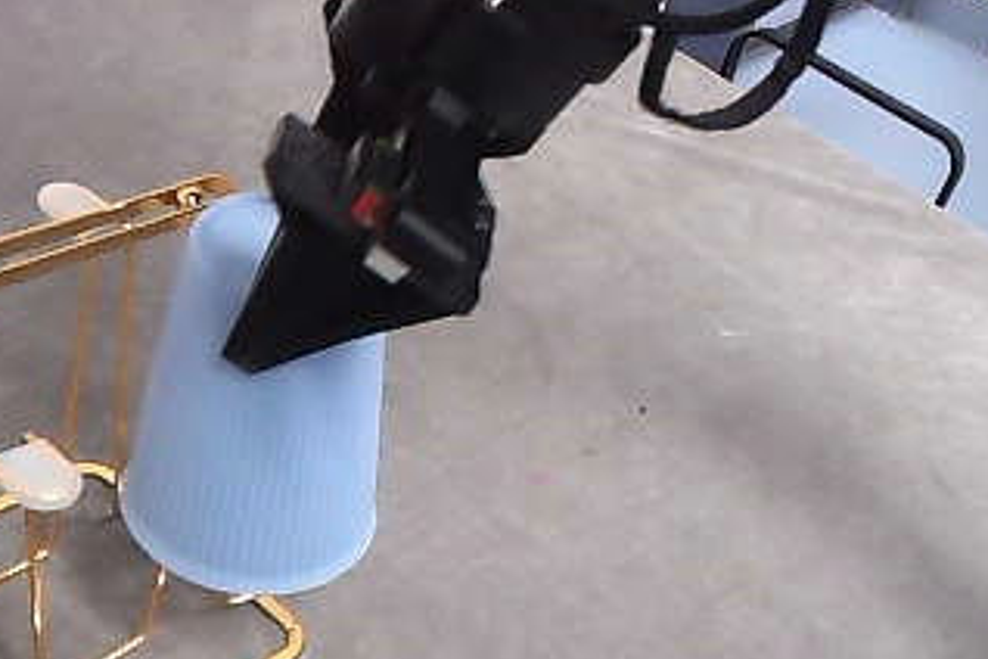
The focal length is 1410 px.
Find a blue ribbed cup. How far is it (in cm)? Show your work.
Pixel: (253, 470)
Opposite edges: (149, 371), (376, 425)
Size in the image = sqrt((376 - 149)^2 + (425 - 371)^2) = 233 px
True size ≈ 7.1 cm
Depth = focal length * true size / size in the image = 1410 * 7.1 / 233 = 43.0 cm
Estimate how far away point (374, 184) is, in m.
0.373
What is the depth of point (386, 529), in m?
0.618
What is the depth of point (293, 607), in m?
0.572
